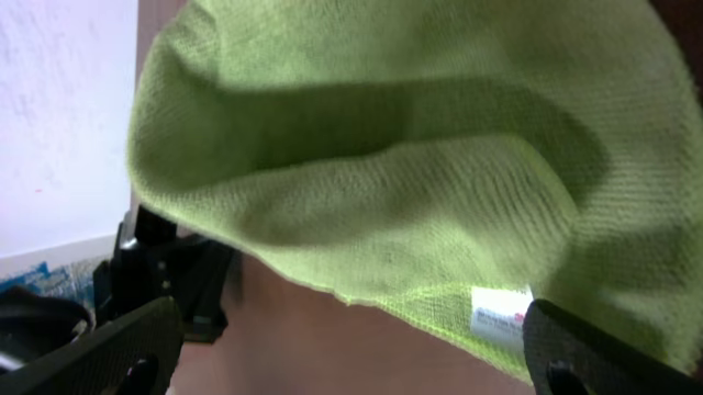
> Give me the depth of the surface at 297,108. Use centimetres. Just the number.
15.2
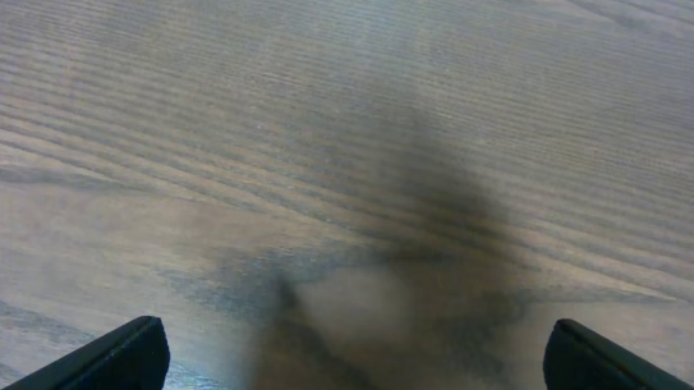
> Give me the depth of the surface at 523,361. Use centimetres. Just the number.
17.5
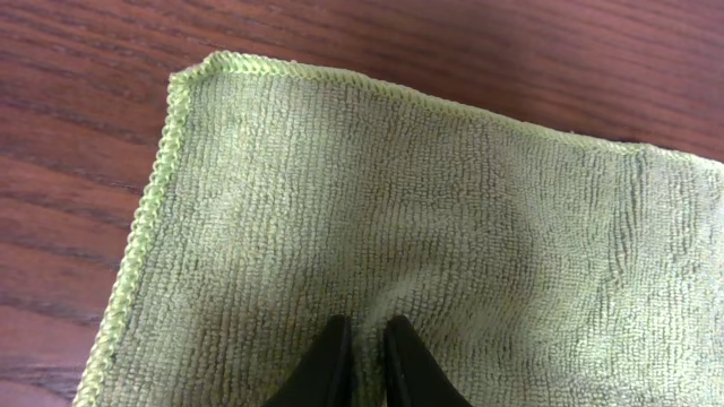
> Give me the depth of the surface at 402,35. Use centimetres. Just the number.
12.0
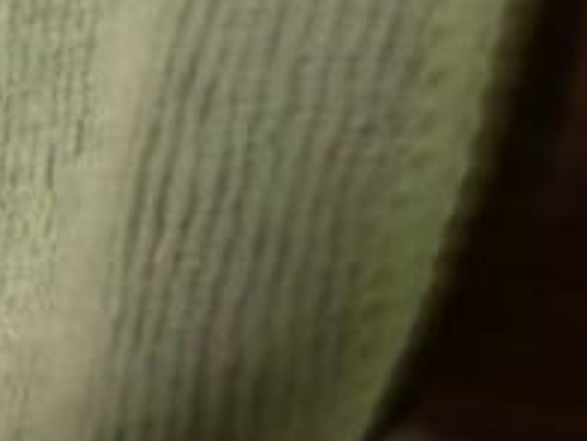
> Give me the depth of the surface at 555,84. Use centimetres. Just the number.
8.0
